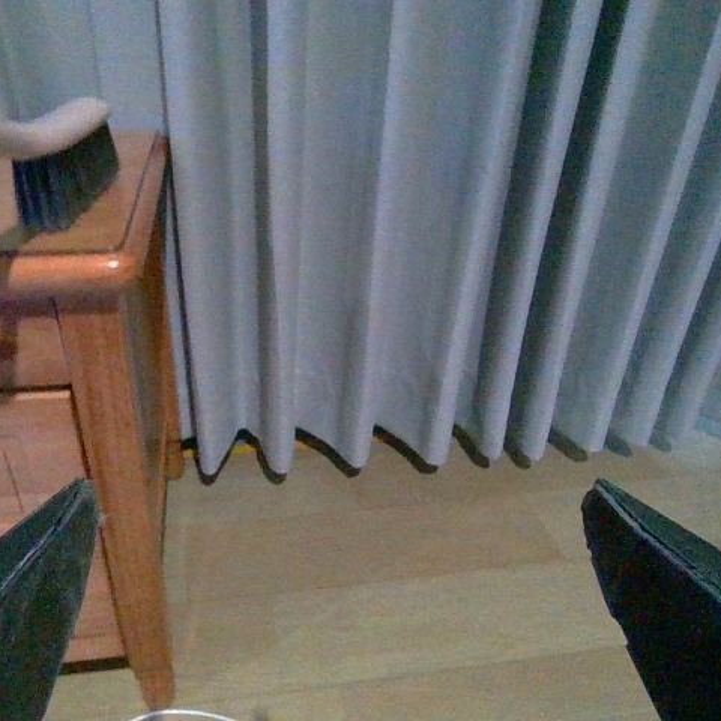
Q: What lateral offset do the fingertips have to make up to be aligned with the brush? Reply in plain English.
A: It comes to 16.5 cm left.
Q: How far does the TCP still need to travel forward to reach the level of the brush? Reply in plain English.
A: That'd be 35.7 cm.
